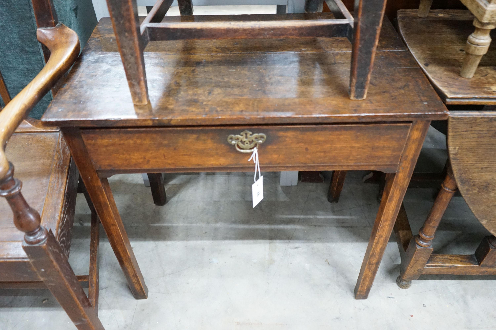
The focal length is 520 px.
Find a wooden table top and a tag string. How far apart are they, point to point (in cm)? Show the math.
Wooden table top: pixel (242, 81), depth ≈ 108.1 cm
Tag string: pixel (256, 163), depth ≈ 107.5 cm
Offset in the image plane ≈ 17.3 cm
Depth offset = 108.1 - 107.5 = 0.6 cm
Distance = √(offset in the image plane² + depth offset²) = √(17.3² + 0.6²) = 17.3 cm
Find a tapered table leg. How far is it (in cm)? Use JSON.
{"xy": [390, 208], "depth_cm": 118.7}
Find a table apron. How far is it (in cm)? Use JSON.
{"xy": [229, 159], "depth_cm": 107.6}
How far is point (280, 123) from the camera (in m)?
1.011
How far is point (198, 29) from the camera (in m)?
1.025
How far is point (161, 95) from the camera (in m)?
1.052
